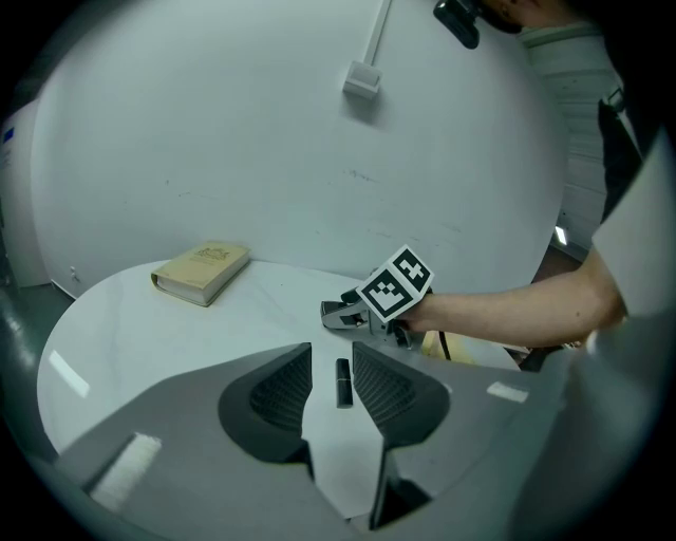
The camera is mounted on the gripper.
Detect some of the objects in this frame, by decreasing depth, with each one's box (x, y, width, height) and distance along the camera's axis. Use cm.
1. beige hardcover book: [151, 242, 98, 64], 27.3 cm
2. black lipstick tube: [336, 358, 17, 51], 18.9 cm

